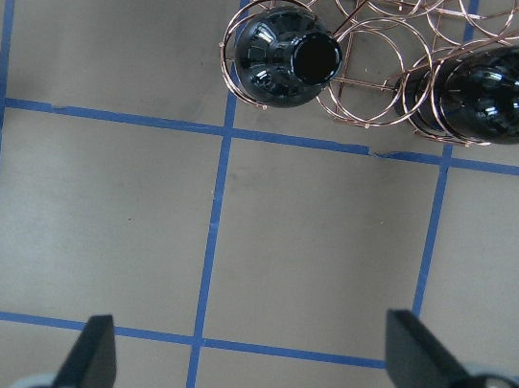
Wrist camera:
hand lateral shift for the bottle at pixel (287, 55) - right by 2.5 centimetres
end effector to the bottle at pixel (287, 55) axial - 7.9 centimetres
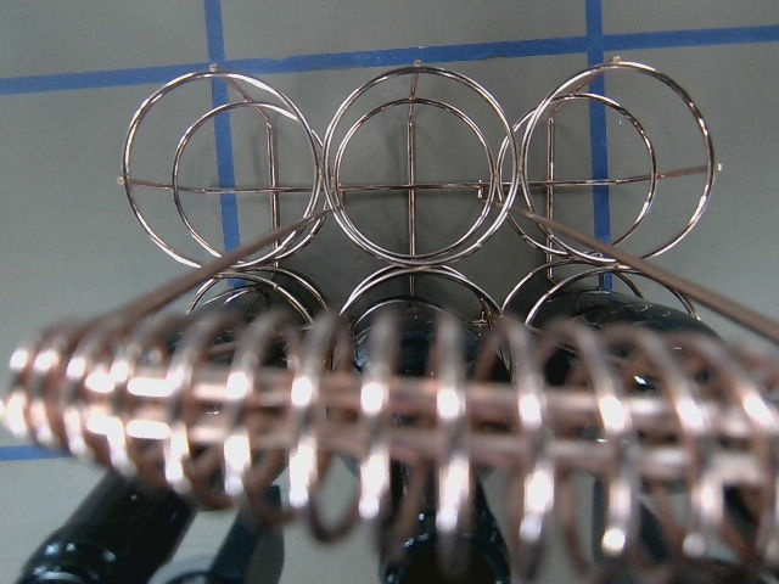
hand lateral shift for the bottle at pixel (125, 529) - left by 7.2 centimetres
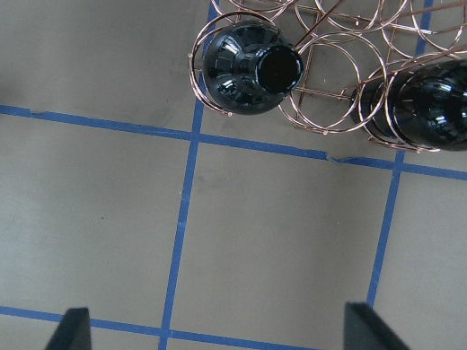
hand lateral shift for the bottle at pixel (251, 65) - right by 2.6 centimetres
